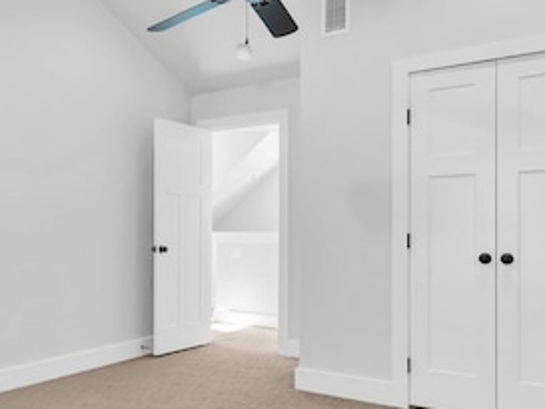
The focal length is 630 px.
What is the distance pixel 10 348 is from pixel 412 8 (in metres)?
3.33

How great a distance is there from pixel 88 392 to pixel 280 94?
2924 mm

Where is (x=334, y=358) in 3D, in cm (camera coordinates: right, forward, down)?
(37, 418, 100)

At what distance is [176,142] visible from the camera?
213 inches

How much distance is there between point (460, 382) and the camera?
12.6 feet

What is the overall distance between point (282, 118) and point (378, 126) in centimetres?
145

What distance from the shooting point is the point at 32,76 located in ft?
13.9

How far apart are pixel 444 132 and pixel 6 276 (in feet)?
9.46

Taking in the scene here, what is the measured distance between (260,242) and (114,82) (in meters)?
2.98

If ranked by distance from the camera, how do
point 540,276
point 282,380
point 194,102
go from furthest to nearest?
point 194,102, point 282,380, point 540,276

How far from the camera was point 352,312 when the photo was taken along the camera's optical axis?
4133mm

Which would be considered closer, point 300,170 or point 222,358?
point 300,170

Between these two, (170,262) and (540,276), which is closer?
(540,276)

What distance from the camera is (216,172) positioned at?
25.2 feet

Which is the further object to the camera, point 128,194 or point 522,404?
point 128,194

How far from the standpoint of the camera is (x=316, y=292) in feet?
13.9

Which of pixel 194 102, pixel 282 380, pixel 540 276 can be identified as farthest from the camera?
pixel 194 102

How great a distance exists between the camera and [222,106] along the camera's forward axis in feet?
18.9

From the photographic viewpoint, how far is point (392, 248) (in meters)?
4.05

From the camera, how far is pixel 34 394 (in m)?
3.86

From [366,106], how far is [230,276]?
12.4 feet

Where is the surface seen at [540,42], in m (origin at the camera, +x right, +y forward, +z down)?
(1.36, 3.69, -0.84)

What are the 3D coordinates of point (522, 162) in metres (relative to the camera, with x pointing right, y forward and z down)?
(1.30, 3.74, -0.22)
